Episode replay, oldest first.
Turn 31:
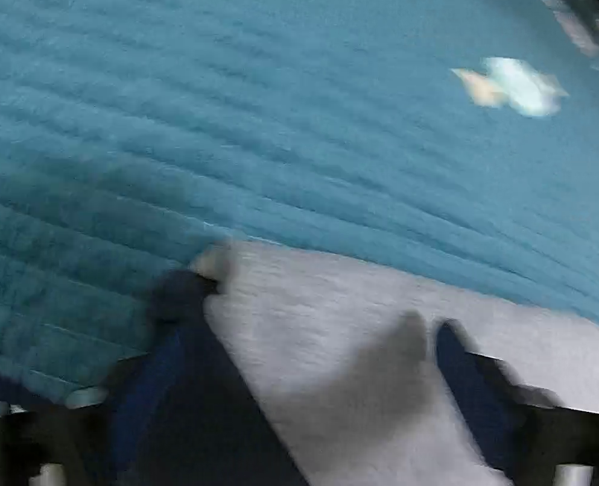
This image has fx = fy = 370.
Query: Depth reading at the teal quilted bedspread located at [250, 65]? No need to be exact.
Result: About 7 in
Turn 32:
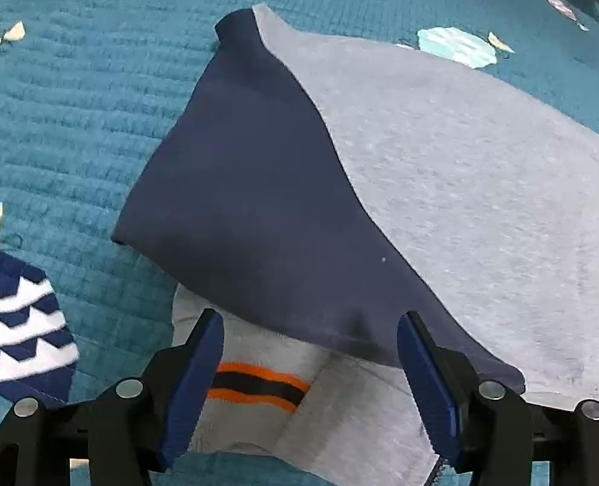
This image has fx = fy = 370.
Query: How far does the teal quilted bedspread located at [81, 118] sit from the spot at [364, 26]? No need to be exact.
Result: About 10 in
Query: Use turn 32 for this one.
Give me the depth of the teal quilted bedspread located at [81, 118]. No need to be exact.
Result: About 8 in
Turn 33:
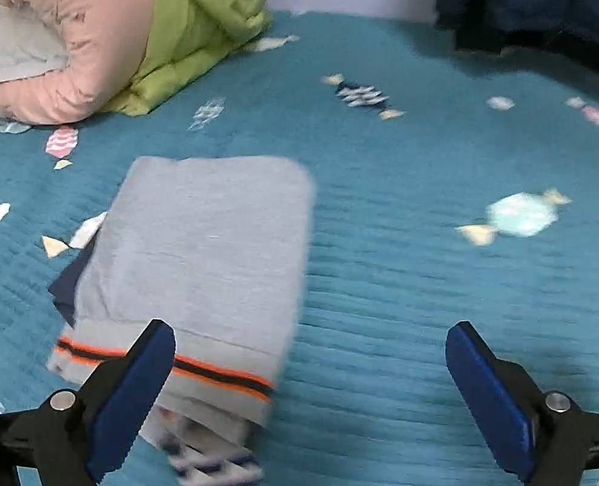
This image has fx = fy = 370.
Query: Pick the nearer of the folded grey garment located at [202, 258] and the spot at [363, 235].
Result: The folded grey garment located at [202, 258]
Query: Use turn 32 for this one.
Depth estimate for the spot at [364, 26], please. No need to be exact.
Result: About 11 in
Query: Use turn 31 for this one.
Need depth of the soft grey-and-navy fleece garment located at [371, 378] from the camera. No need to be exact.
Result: About 5 in
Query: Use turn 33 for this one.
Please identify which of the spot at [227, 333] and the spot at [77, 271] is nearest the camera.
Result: The spot at [227, 333]
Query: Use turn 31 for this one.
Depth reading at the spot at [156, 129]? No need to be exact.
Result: About 6 in
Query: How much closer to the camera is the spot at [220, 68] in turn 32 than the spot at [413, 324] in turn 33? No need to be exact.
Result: 4 in
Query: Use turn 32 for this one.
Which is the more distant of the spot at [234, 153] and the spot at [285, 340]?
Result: The spot at [234, 153]
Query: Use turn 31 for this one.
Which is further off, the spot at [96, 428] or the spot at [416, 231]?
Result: The spot at [416, 231]
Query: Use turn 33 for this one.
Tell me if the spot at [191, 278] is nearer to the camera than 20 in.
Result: Yes
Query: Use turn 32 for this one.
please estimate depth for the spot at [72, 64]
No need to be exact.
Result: About 9 in
